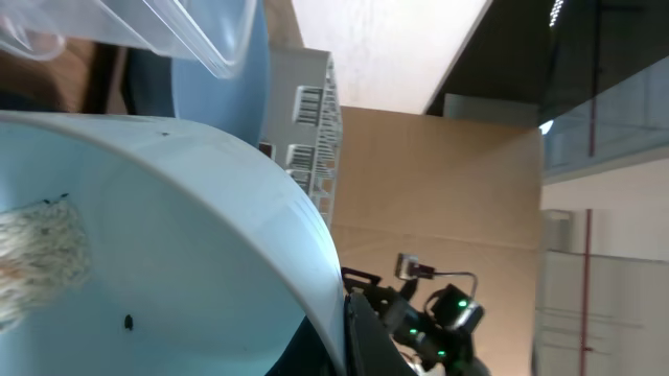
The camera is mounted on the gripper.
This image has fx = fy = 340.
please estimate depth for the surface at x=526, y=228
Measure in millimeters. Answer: Approx. 1095 millimeters.
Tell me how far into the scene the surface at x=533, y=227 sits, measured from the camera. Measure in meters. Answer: Approx. 1.094 meters.
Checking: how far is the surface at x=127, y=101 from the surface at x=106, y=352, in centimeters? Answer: Approx. 17.7 centimeters.
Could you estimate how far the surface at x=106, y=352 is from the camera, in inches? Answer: Approx. 4.9 inches.
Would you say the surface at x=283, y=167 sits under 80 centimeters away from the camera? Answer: Yes.
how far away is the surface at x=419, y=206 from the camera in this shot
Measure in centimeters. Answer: Approx. 112.4 centimeters.
